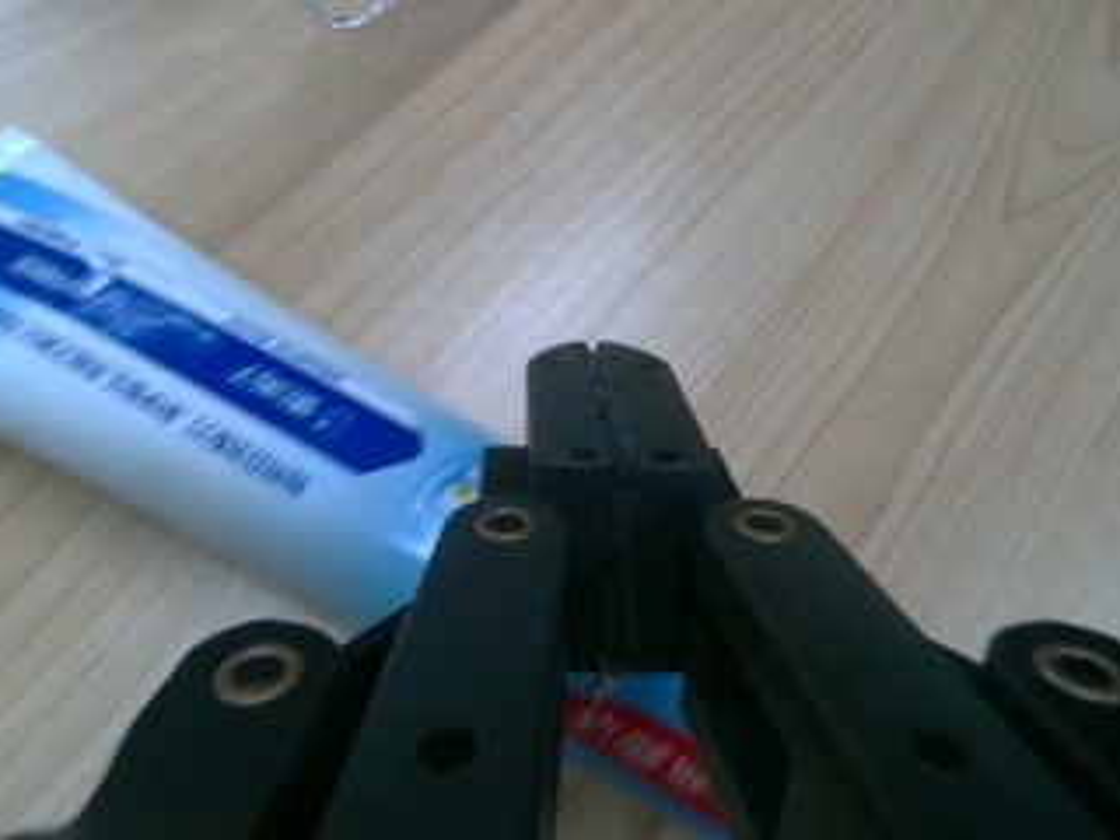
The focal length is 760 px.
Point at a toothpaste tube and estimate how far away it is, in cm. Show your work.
Position in the image: (26, 306)
Edges: (92, 479), (205, 258)
Size in the image = √((205 − 92)² + (479 − 258)²) = 248 px
Physical size ≈ 4.3 cm
Depth = focal length × physical size / size in the image = 760 × 4.3 / 248 = 13.2 cm
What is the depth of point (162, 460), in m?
0.12
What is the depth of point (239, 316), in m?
0.13
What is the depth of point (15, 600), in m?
0.13
